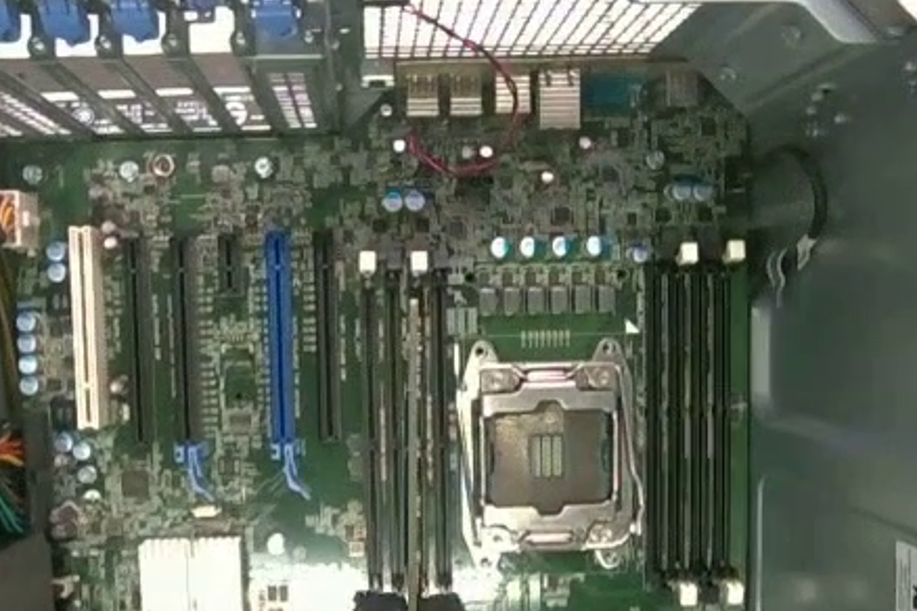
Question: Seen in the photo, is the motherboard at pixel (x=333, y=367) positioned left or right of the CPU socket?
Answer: left

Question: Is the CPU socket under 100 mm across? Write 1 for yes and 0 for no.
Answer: 1

